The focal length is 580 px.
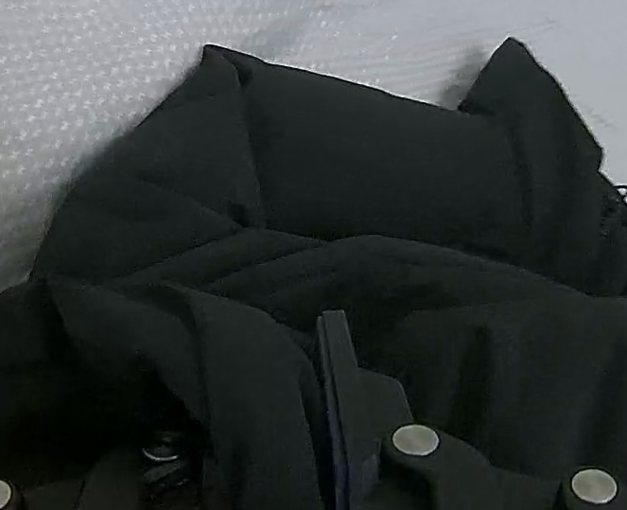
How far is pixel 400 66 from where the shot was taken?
1.039 ft

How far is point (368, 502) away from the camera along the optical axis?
0.08 metres

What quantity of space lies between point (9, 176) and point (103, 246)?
0.177 feet

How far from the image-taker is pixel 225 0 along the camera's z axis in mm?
250

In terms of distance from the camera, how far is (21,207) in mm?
200

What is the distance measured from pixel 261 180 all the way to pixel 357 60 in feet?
0.39

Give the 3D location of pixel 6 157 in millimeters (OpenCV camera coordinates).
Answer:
(-116, -34, 196)

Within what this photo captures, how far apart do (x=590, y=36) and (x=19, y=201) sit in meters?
0.45

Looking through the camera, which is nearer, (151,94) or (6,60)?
(6,60)

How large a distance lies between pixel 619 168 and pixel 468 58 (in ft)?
0.68

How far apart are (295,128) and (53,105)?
0.317 ft

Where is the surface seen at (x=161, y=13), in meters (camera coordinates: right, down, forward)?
(-0.066, -0.104, 0.232)

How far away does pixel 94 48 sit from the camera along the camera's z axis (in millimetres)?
215

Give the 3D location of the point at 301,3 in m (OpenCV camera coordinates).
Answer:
(-0.005, -0.128, 0.278)

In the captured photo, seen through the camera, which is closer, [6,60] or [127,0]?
[6,60]

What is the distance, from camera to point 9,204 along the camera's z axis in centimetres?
19.7

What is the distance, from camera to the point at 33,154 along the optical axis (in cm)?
20.1

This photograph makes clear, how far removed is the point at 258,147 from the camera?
0.718 ft

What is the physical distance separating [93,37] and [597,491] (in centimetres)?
22.9

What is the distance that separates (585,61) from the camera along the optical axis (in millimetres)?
430
